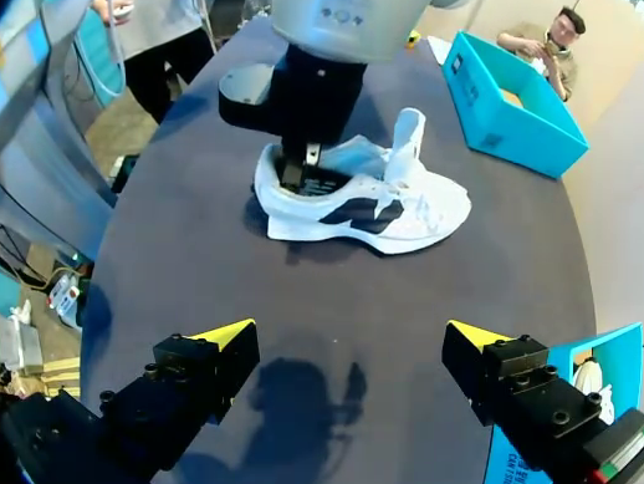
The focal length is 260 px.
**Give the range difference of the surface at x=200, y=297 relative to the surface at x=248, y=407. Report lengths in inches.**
The range offset of the surface at x=200, y=297 beyond the surface at x=248, y=407 is 1.9 inches.

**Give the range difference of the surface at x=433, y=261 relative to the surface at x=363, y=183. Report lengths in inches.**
The range offset of the surface at x=433, y=261 beyond the surface at x=363, y=183 is 3.1 inches.

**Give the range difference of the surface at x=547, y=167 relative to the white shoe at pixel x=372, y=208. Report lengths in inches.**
The range offset of the surface at x=547, y=167 beyond the white shoe at pixel x=372, y=208 is 5.4 inches.

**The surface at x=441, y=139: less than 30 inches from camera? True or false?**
True.

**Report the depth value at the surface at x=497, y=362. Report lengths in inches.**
The estimated depth of the surface at x=497, y=362 from the camera is 2.4 inches.

